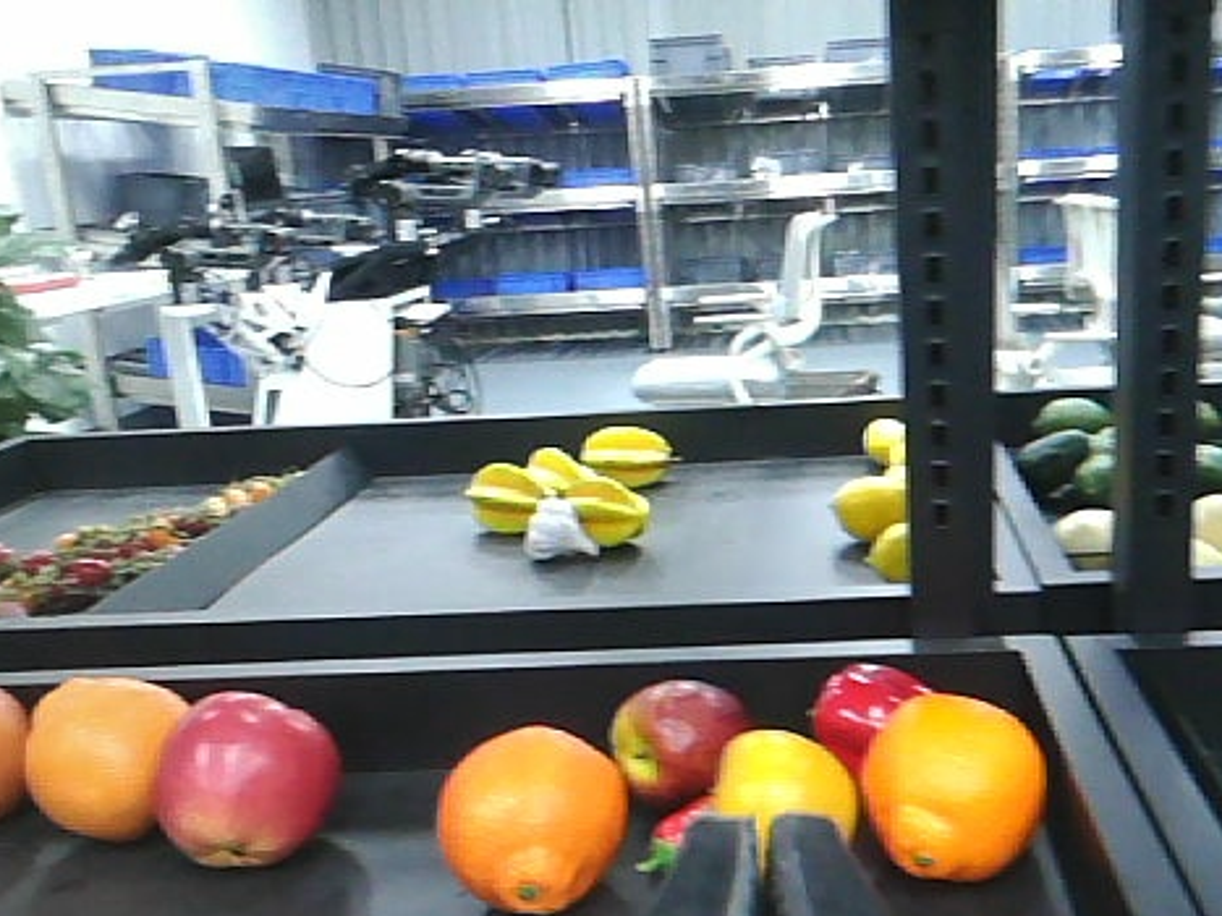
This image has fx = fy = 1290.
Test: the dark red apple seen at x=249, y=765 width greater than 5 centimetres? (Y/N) Y.
